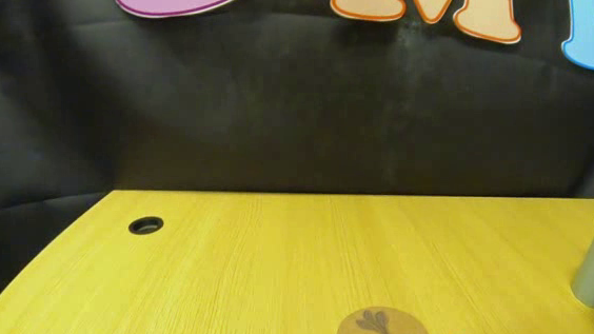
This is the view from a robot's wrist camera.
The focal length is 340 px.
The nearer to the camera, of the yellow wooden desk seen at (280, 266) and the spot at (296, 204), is the yellow wooden desk seen at (280, 266).
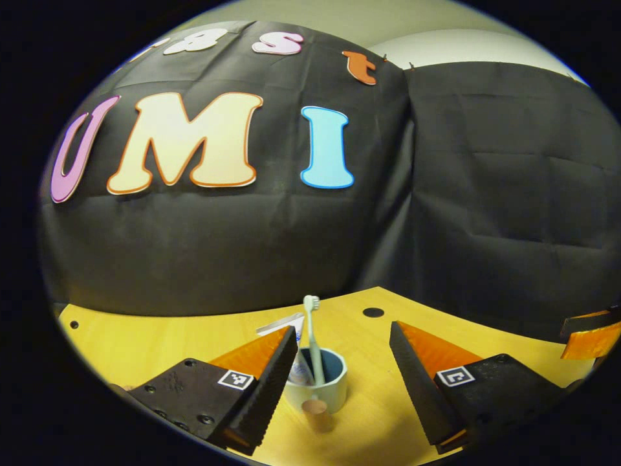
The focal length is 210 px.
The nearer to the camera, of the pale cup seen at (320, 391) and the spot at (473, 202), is the pale cup seen at (320, 391).
